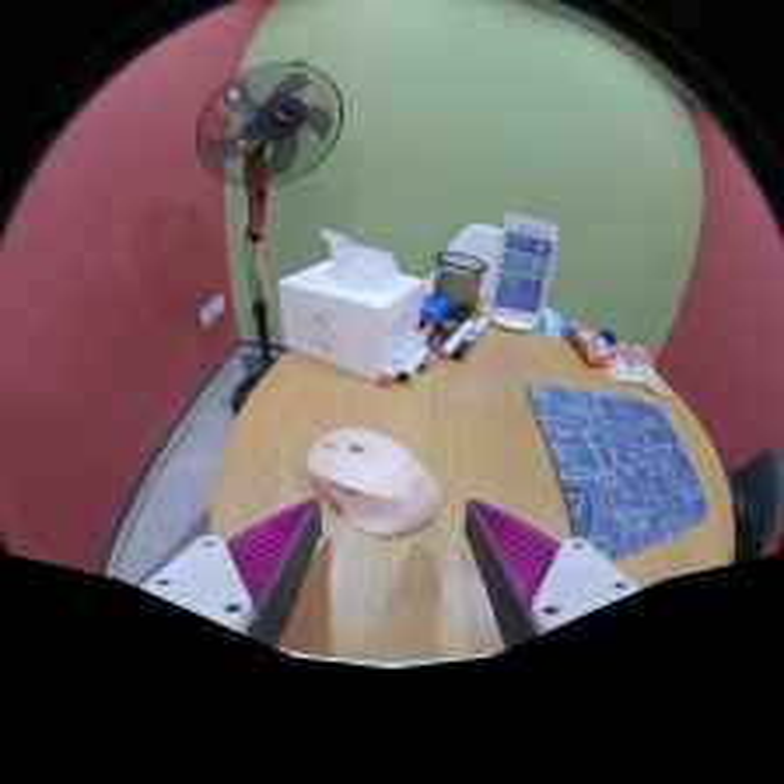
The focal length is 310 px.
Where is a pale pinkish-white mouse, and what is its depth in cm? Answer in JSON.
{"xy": [369, 481], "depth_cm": 20.5}
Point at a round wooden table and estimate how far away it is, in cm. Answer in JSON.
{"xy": [421, 404], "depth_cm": 33.2}
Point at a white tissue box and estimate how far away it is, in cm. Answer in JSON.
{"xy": [351, 306], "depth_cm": 30.7}
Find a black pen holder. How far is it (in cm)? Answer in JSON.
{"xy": [460, 278], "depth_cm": 44.9}
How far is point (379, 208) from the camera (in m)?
1.071
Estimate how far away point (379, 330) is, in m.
0.310
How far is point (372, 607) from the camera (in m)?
0.170
